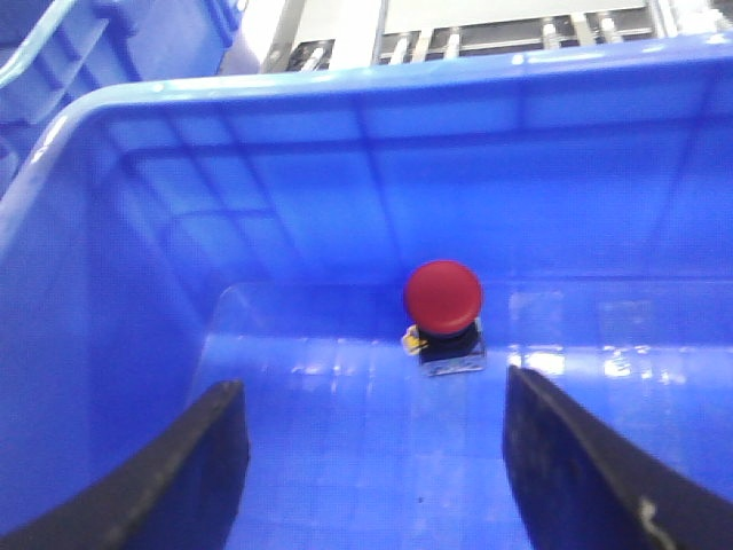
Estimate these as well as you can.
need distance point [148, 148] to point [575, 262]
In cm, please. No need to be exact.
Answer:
It comes to 23 centimeters.
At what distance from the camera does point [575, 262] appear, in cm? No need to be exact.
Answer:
Point [575, 262] sits about 31 centimeters away.
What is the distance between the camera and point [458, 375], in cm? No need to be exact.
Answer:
It's about 31 centimeters away.
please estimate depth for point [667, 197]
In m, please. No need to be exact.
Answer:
Looks like 0.26 meters.
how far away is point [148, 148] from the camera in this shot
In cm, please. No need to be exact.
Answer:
Depth: 28 centimeters.
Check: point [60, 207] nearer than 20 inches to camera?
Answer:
Yep.
